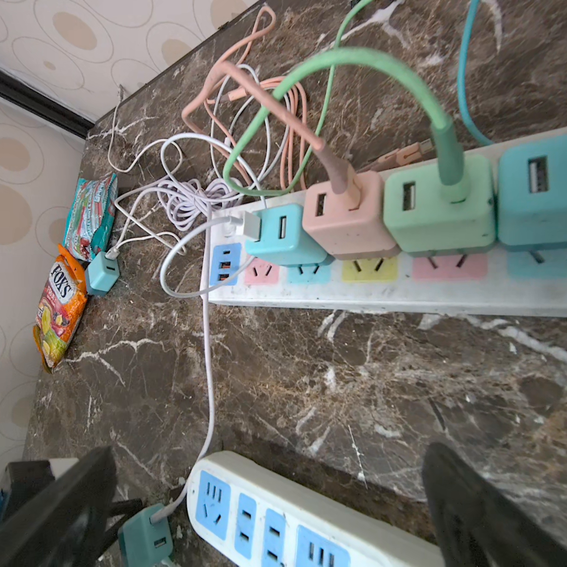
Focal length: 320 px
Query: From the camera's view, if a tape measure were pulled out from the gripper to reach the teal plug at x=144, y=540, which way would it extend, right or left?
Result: Left
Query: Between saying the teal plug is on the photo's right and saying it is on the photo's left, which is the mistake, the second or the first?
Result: The first
